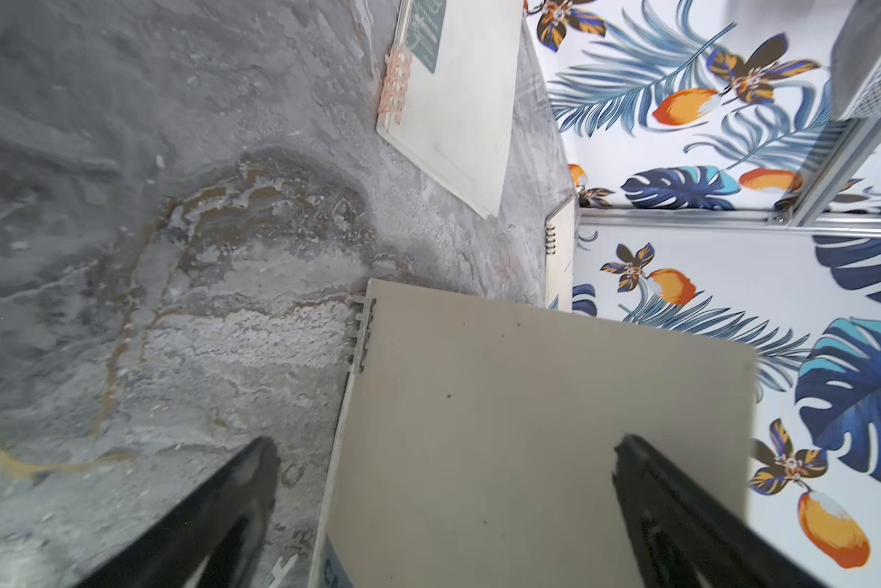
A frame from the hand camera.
What would it take, sideways and vertically, for the arm to point at the cream card notebook cover at pixel (445, 108)?
[A] 4 mm to the left, then 58 mm up
[B] 4 mm to the left, then 58 mm down
Answer: A
tcp to the cream card notebook cover at pixel (445, 108) along the approach axis, how far
[A] 239 mm
[B] 131 mm
Answer: A
